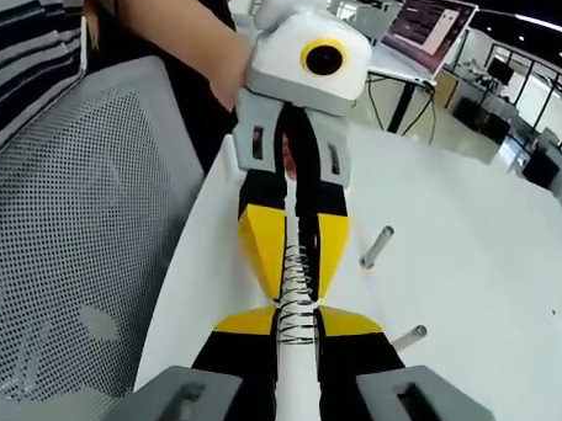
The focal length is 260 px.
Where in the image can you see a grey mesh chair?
[32,255]

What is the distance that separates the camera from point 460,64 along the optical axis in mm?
3688

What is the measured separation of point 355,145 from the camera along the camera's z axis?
519 millimetres

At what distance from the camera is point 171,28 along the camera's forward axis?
0.20 metres

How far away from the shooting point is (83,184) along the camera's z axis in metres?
0.17

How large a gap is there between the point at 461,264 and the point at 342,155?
29.0cm

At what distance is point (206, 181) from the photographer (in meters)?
0.34

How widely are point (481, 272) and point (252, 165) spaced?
0.38 m

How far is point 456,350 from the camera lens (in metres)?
0.21

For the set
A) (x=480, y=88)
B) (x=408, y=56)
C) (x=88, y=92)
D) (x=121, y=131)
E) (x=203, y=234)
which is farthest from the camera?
(x=480, y=88)

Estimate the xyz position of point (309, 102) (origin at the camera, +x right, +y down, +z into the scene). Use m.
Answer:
(0.019, -0.072, 0.163)

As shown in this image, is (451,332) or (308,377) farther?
(451,332)

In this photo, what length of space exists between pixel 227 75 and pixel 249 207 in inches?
5.40

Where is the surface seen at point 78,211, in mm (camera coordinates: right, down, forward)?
(-162, 1, 163)

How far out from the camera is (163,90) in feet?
0.82

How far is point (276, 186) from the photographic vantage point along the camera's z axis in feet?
0.48

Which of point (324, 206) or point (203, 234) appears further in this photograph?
point (203, 234)

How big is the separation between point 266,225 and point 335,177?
0.06m
